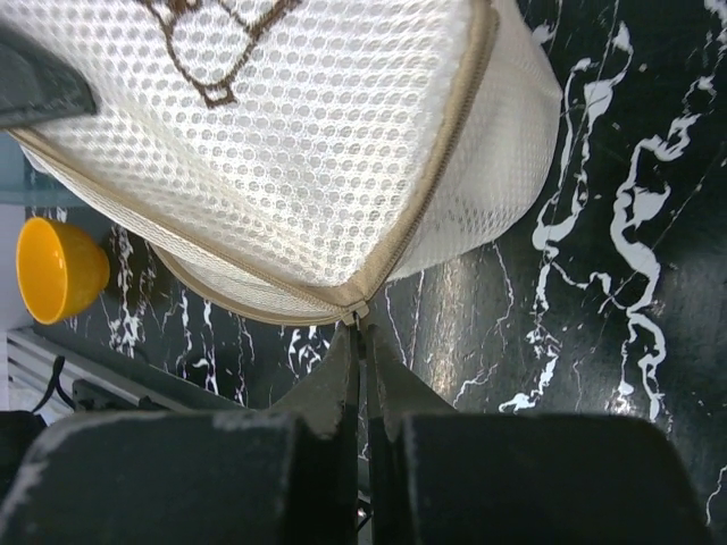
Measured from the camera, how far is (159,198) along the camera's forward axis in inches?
5.46

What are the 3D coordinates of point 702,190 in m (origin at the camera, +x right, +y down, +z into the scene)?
(0.162, -0.042, 0.213)

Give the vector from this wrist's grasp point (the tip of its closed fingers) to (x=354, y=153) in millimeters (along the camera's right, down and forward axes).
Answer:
(-2, -55, -21)

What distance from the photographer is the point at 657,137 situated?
0.220 meters

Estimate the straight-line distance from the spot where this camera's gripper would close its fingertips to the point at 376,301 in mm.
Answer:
166

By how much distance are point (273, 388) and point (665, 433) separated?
0.278 m

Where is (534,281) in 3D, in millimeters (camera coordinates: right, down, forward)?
(97, 2, 258)

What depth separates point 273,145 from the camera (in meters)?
0.129

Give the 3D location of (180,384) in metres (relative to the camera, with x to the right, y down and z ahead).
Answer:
(-0.190, 0.108, 0.448)

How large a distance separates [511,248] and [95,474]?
0.256 m

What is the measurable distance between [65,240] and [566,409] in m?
0.474

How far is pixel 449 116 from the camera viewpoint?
12.3 cm

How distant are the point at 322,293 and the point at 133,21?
0.311ft

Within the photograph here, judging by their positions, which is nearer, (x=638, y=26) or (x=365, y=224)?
(x=365, y=224)

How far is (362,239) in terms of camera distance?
0.437ft

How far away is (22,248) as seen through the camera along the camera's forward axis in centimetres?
47.9

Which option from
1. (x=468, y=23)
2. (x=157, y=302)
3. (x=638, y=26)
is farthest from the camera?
(x=157, y=302)

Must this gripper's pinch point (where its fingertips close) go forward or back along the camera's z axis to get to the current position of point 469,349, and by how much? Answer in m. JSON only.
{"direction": "forward", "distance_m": 0.133}

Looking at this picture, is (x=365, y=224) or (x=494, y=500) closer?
(x=494, y=500)

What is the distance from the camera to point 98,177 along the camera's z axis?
0.465ft

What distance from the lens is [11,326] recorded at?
2.165ft

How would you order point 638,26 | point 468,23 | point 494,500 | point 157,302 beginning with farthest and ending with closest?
point 157,302
point 638,26
point 468,23
point 494,500

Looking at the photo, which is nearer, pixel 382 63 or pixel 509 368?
pixel 382 63

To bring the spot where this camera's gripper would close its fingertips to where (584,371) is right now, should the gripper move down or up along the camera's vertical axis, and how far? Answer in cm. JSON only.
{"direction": "down", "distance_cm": 3.4}

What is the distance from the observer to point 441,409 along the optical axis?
0.078 m

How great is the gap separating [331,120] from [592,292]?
18.4 cm

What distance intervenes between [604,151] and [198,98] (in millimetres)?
204
